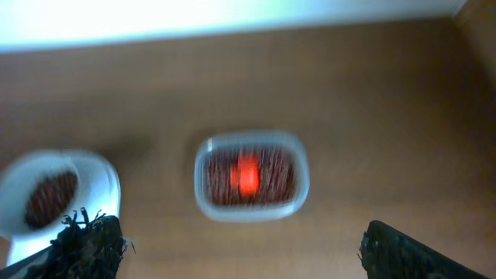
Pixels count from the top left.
Measured at the fingertips, my distance to the bowl located at column 250, row 139 is 30.0 centimeters.
Measured at the fingertips, my distance to the orange scoop is 28.1 centimeters.
